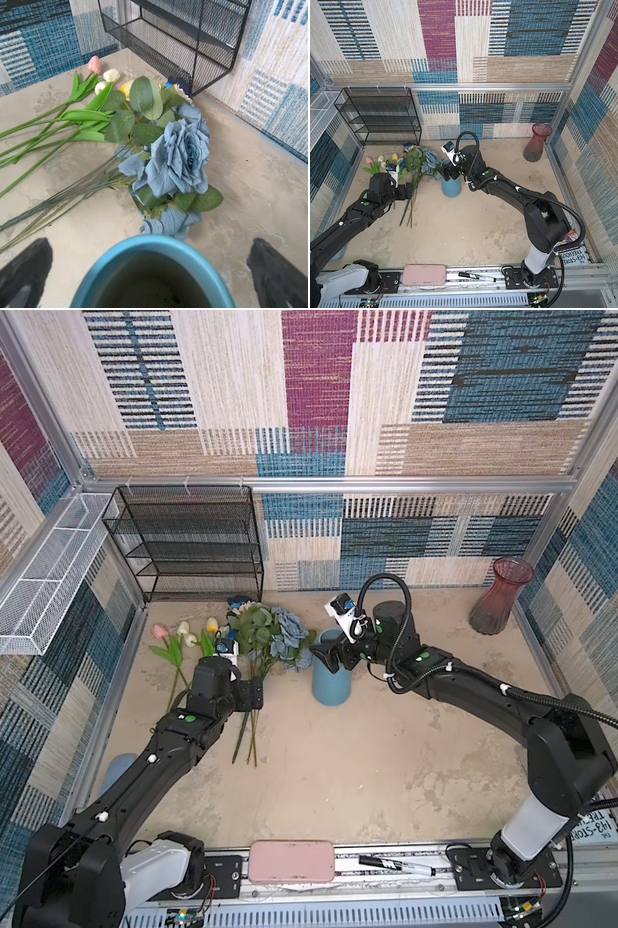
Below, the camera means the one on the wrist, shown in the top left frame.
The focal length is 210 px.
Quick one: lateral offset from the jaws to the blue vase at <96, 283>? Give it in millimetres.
left 23

